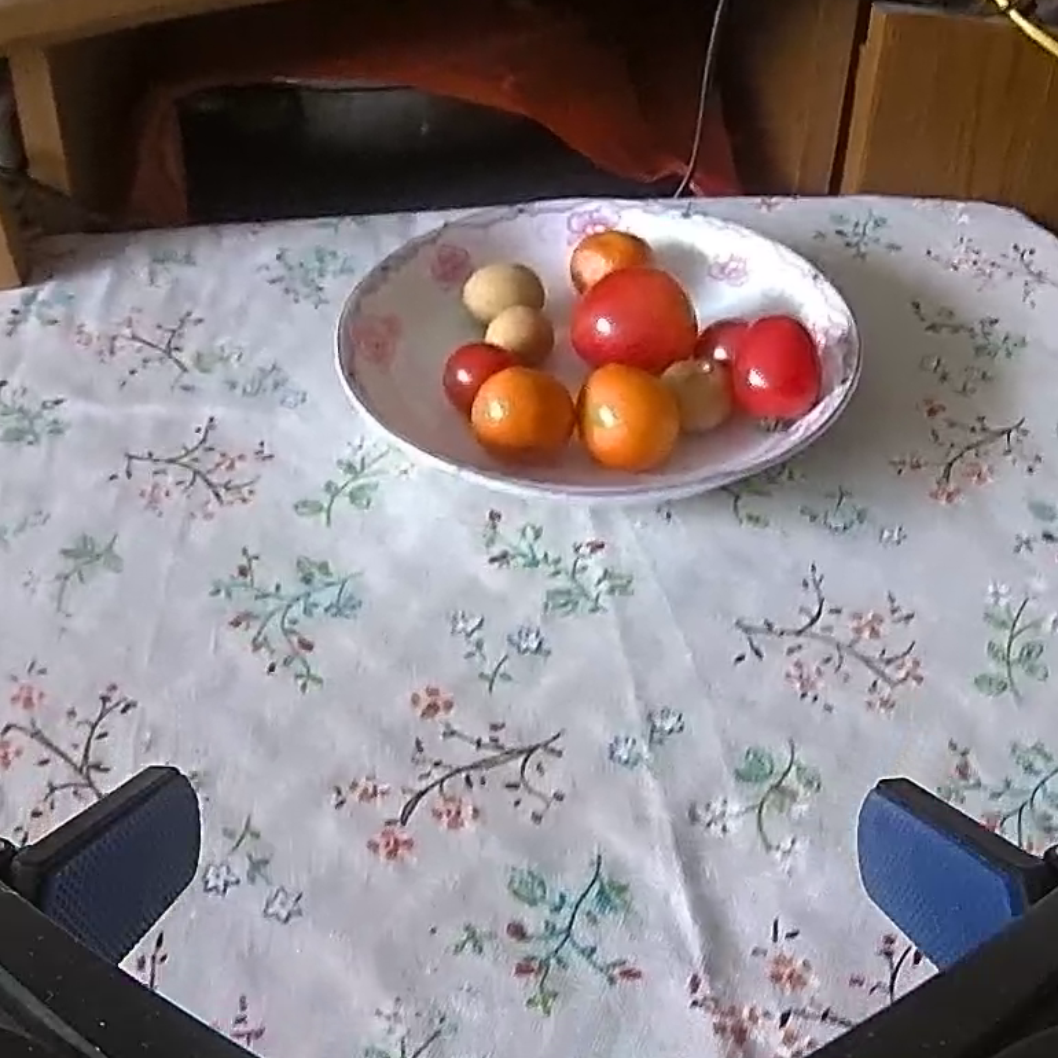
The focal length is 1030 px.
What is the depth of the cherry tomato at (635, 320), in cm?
36.0
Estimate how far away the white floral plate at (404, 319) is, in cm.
35.8
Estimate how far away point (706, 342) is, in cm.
35.4
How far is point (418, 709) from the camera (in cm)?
28.2
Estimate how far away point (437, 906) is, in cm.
24.0
